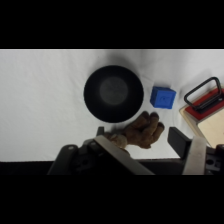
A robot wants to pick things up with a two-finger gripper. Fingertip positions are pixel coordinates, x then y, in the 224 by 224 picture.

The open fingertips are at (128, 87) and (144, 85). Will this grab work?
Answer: Yes

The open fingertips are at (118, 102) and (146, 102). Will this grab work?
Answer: Yes

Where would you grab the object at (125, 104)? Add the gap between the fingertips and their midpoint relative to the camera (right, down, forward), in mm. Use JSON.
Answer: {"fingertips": [[82, 91], [100, 93]], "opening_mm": 58, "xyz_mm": [-66, -66, 380]}

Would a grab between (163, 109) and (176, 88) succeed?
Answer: Yes

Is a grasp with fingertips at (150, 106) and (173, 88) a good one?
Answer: Yes

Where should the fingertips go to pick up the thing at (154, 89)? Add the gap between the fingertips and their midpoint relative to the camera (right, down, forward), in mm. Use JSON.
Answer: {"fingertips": [[160, 110], [162, 83]], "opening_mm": 90, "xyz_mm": [158, -53, 389]}

